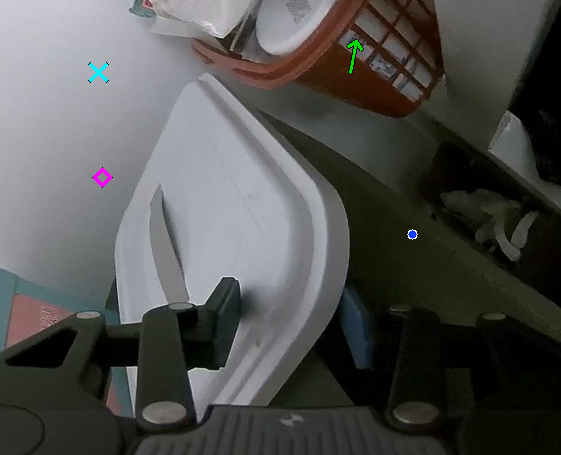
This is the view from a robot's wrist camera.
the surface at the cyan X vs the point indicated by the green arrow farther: the surface at the cyan X
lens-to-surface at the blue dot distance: 20.7 cm
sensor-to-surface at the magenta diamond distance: 43.4 cm
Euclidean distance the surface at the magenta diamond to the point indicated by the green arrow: 35.3 cm
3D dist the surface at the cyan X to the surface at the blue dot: 33.8 cm
